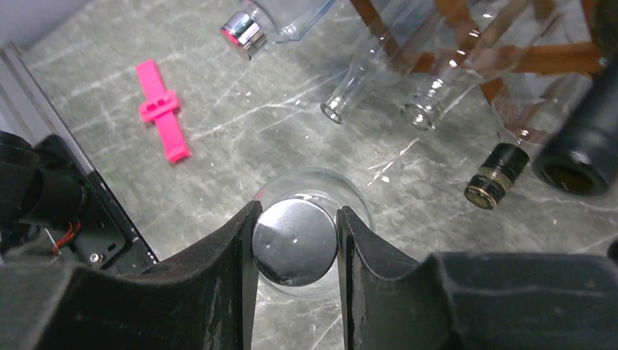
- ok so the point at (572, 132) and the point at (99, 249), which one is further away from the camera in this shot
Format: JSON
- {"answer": "point at (99, 249)"}
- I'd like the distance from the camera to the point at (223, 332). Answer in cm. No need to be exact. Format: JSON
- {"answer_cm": 8}
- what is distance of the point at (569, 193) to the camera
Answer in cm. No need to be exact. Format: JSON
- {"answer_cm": 14}
